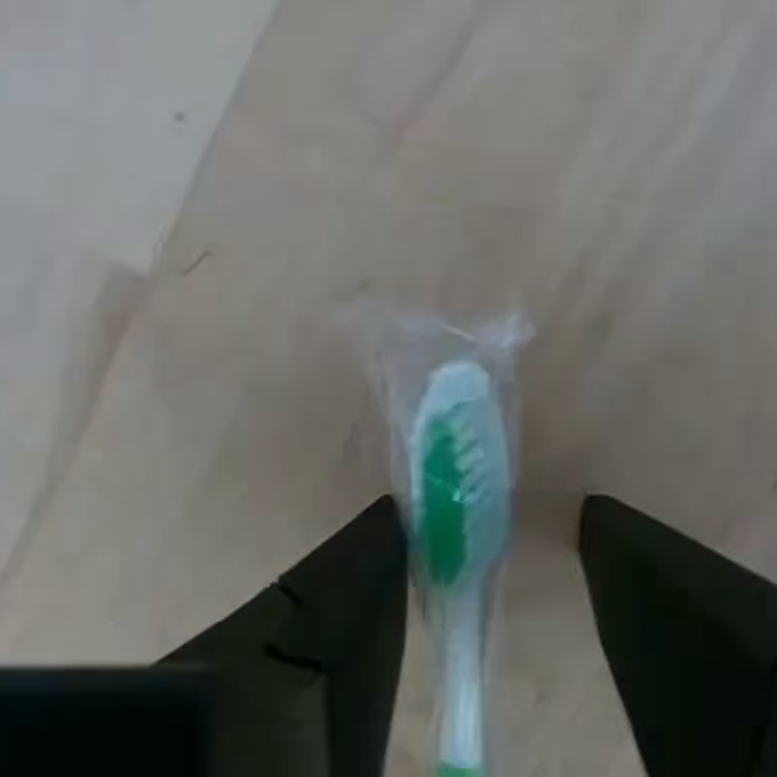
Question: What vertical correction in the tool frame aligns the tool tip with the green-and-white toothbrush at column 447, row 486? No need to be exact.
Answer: up: 0.01 m

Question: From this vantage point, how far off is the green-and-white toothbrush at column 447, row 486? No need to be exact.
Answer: 0.10 m

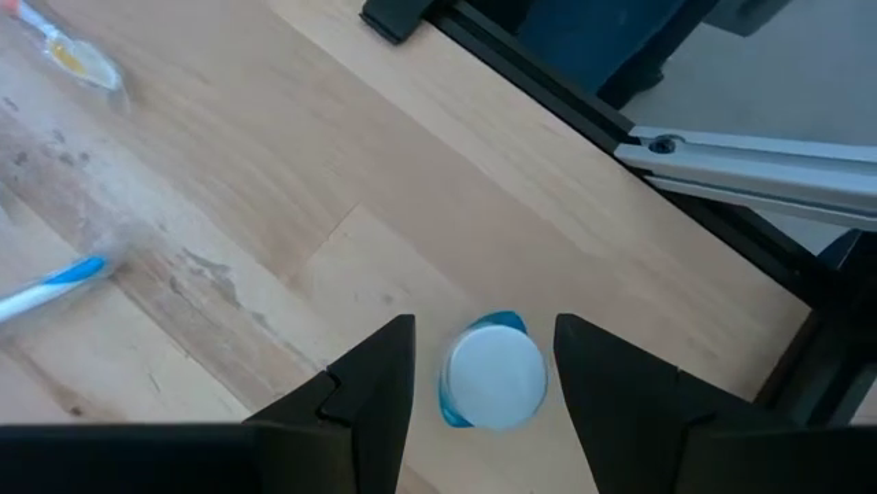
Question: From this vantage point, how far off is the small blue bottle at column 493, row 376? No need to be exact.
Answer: 0.09 m

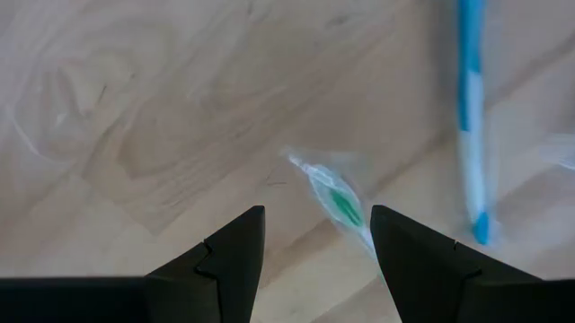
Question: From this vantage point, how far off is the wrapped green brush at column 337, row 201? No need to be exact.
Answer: 0.13 m

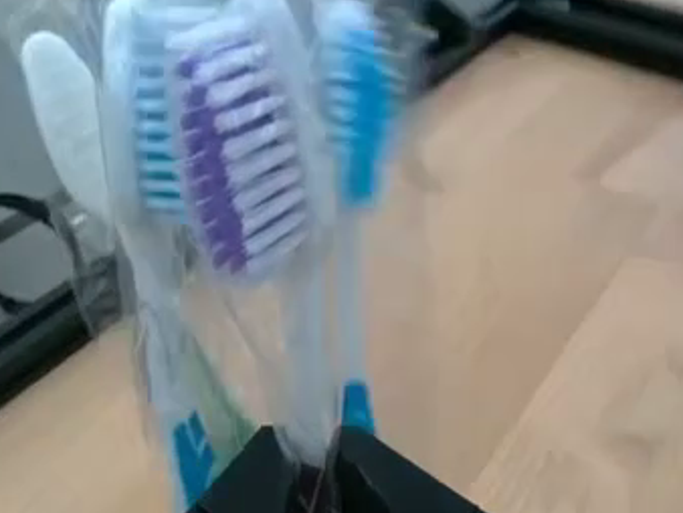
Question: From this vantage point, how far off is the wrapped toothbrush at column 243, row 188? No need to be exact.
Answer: 0.10 m

